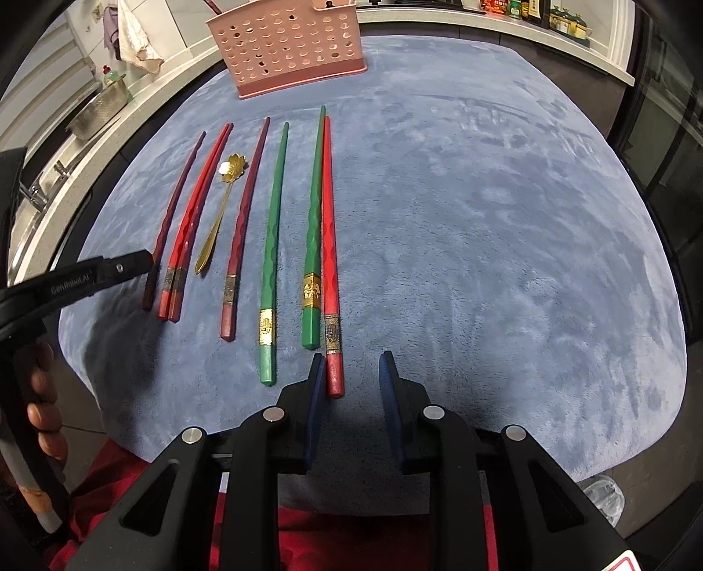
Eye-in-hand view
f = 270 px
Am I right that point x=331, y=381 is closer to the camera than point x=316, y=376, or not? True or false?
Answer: false
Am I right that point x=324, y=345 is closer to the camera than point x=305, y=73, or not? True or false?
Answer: true
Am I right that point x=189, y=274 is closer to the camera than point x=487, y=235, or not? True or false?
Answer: false
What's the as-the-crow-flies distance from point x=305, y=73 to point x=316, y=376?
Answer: 36.6cm
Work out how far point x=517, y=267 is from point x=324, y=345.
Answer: 11.4cm
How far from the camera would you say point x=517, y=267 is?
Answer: 13.3cm
